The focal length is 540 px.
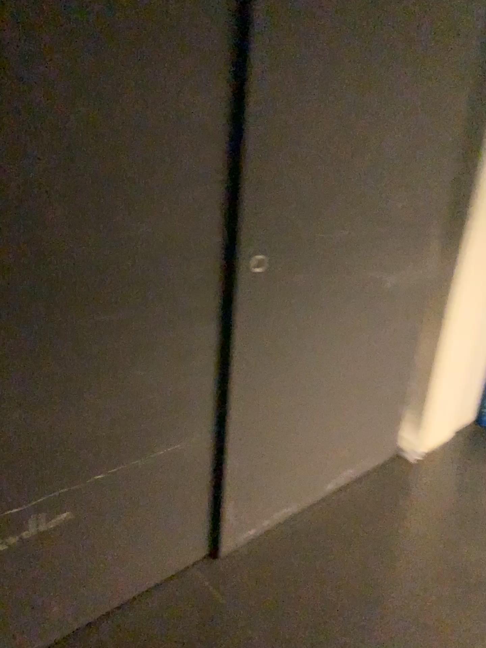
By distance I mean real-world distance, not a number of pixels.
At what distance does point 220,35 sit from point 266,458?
134 centimetres

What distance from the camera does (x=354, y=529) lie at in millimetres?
2041

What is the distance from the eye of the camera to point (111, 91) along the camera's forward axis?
1.15m

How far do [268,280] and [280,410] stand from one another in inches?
19.8

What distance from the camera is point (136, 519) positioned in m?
1.63

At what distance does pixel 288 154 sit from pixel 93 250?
0.63 meters

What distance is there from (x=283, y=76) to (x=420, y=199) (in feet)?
2.95

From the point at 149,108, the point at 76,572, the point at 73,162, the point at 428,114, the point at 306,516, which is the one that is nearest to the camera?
the point at 73,162

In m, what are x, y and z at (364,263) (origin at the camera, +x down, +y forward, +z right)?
(-0.19, 1.95, 0.44)

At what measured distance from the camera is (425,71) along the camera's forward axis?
5.95ft

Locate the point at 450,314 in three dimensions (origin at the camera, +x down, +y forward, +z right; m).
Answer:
(-0.01, 2.43, 0.94)

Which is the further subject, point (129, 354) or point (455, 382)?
point (455, 382)

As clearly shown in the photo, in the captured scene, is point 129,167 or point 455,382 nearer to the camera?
point 129,167

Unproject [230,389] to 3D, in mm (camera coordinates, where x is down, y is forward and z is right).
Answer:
(226, 1676, -36)

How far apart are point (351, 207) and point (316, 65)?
1.58 ft

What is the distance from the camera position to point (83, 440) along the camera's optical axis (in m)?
1.41

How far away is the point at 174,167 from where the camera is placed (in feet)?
4.38

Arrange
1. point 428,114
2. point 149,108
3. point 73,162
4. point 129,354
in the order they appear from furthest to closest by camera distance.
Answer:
point 428,114, point 129,354, point 149,108, point 73,162

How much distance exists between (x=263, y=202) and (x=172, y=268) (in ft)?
1.06

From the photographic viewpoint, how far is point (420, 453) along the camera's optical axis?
2.55 meters

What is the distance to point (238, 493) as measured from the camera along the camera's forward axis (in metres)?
1.88

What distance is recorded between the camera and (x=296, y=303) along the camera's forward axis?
1.75 meters

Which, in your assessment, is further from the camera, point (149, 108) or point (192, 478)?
point (192, 478)
